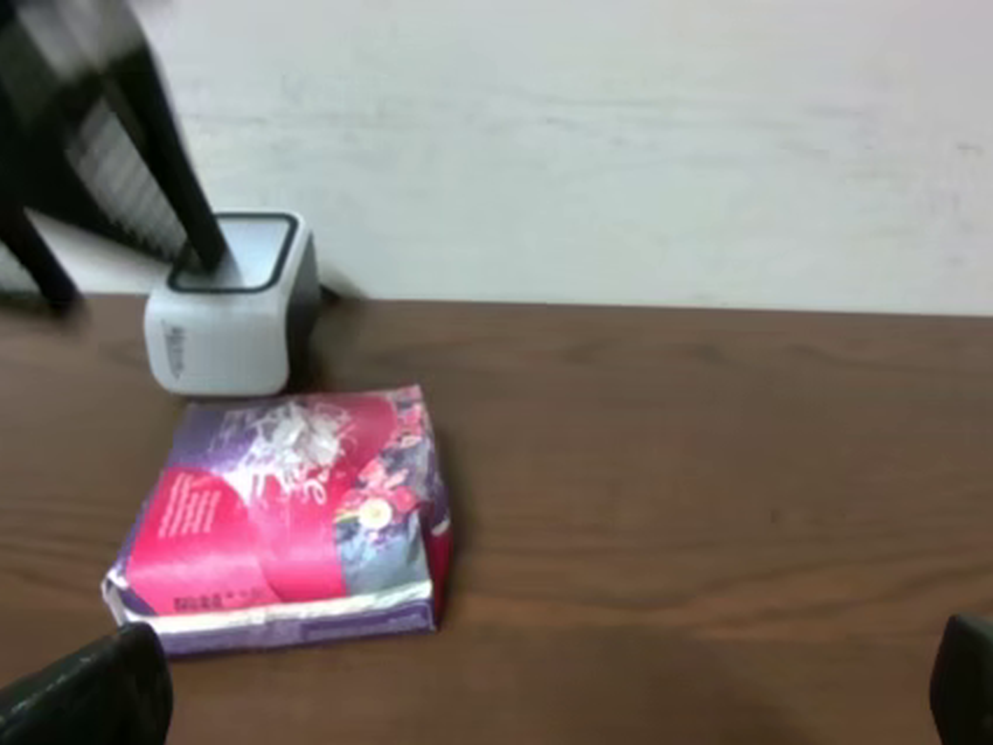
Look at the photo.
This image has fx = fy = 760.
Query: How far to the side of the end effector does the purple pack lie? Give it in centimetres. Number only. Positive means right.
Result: -9.4
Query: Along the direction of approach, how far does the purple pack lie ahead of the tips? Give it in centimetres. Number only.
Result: 16.5
